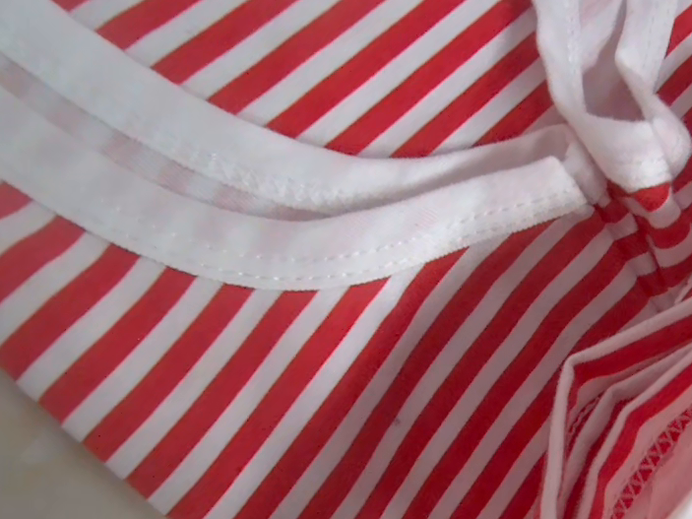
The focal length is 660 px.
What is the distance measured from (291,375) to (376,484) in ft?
0.087

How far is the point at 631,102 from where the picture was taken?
14.5cm

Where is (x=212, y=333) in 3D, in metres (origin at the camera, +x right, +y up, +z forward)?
(-0.023, -0.014, 0.135)

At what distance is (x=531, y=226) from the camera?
0.140 meters

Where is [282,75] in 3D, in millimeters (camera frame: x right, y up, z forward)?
(-10, 33, 142)

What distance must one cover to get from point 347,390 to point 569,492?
0.049 m

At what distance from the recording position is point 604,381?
0.399 ft

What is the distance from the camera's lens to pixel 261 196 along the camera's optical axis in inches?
5.48

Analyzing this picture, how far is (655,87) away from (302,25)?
7.9cm

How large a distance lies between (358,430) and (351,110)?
0.199ft

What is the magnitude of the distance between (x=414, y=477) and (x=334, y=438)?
18 mm

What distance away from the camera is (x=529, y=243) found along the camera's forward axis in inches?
5.55

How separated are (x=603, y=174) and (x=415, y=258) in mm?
44

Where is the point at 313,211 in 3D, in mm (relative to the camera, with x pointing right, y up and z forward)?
(-5, 9, 141)

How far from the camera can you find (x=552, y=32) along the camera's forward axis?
0.476 feet

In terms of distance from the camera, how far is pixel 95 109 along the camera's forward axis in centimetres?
13.7

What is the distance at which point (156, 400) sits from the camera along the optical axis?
132 mm

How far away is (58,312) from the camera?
13.2cm
